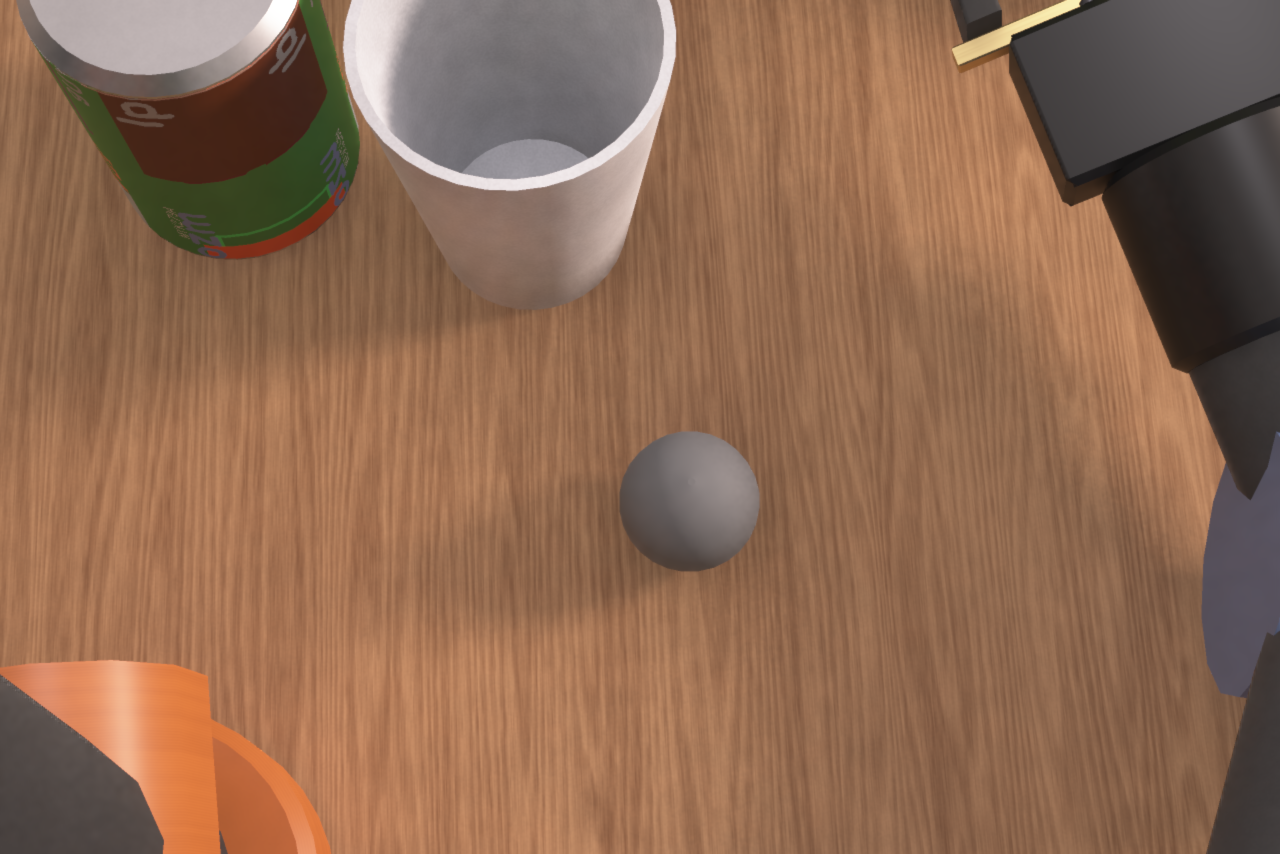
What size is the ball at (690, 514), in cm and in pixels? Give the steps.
True size ~ 3.9 cm
Edges: (686, 431), (693, 571)
Size in the image = sqrt((693 - 686)**2 + (571 - 431)**2) = 140 px
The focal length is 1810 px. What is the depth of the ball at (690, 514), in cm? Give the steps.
Depth = focal length * true size / size in the image = 1810 * 3.9 / 140 = 50.4 cm
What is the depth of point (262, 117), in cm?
48.1
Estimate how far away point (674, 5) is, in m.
0.583
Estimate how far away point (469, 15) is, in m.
0.503
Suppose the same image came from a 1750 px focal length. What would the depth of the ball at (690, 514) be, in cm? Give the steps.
Depth = focal length * true size / size in the image = 1750 * 3.9 / 140 = 48.8 cm
